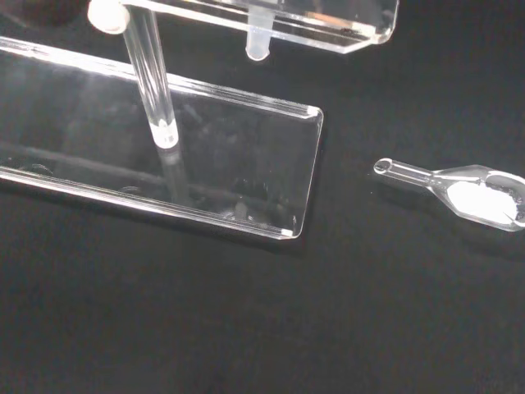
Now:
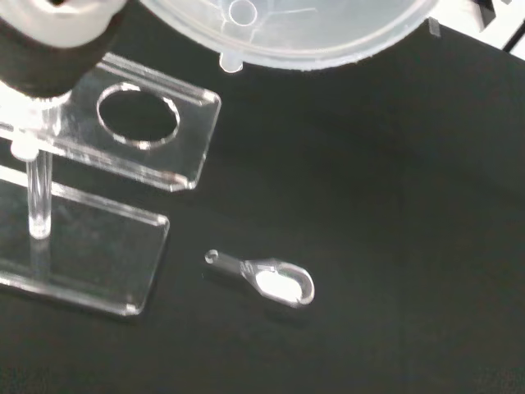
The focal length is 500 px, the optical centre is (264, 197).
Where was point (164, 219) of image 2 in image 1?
[316, 110]
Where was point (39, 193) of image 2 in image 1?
[155, 89]
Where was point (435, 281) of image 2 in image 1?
out of view
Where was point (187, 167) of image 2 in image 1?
[376, 6]
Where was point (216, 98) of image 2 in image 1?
out of view
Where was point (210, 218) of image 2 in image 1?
[378, 107]
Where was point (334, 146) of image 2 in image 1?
out of view
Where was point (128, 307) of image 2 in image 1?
[281, 231]
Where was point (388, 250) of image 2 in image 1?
out of view
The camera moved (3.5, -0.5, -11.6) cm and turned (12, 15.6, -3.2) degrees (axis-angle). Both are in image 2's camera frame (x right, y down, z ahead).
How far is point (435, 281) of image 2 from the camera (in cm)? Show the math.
In image 1: out of view, so can't triangulate
Estimated depth ≈ 54.1 cm
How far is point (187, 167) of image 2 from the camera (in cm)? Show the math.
In image 1: (376, 6)
Lens distortion: small
With the camera's turn undone = (376, 6) rotated by (-12, -15.6, 3.2) degrees = (242, 124)
Shift in x = 242 - 187 = 55 px
Pixels from centre = 242 - 264 = -22 px
Depth = (focal length * move right - pixels from centre * move ahead) / shift = (500 * 3.5 - (-22) * (-11.6)) / 55 = (1750 - 255.2) / 55 = 1494.8 / 55 = 27.2 cm
